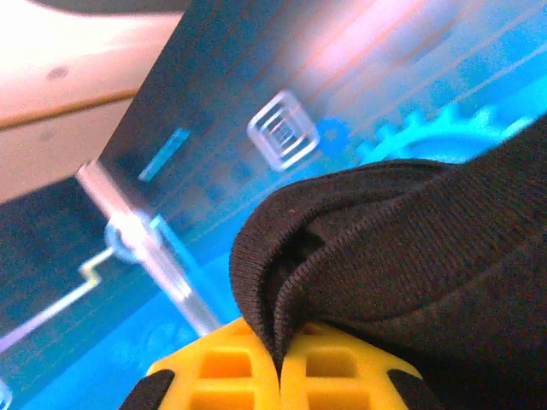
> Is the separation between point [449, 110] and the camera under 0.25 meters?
no
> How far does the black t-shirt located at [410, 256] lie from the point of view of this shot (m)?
The depth is 0.062 meters.
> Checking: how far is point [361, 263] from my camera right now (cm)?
Roughly 6.6 centimeters from the viewpoint.
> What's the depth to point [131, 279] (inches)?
About 30.1 inches.
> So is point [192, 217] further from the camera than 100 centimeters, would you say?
no
